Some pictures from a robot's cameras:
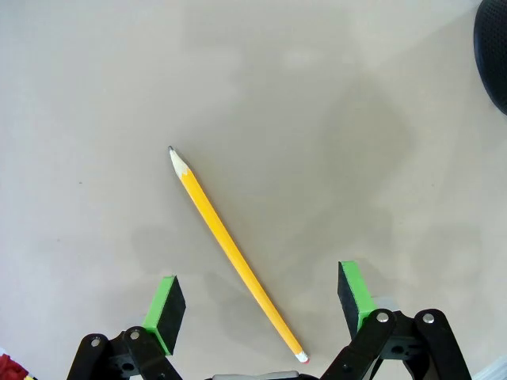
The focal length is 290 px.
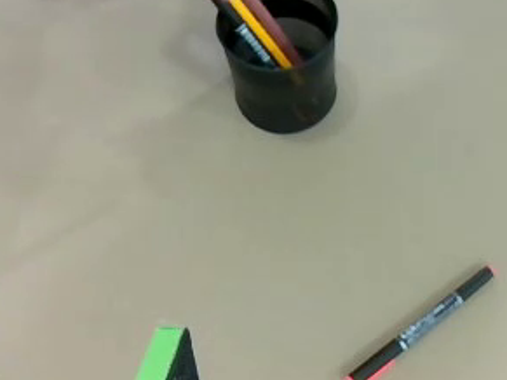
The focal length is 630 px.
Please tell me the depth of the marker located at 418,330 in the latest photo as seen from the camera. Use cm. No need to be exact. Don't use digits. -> forty-two centimetres
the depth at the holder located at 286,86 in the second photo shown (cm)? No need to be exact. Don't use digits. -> forty-three centimetres
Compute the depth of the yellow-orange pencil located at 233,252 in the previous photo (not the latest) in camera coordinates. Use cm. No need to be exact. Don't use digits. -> sixteen centimetres
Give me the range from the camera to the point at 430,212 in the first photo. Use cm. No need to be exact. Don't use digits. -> fifteen centimetres
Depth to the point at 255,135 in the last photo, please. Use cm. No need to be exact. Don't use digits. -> fifty centimetres
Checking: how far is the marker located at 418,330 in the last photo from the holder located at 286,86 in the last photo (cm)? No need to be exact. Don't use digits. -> nineteen centimetres
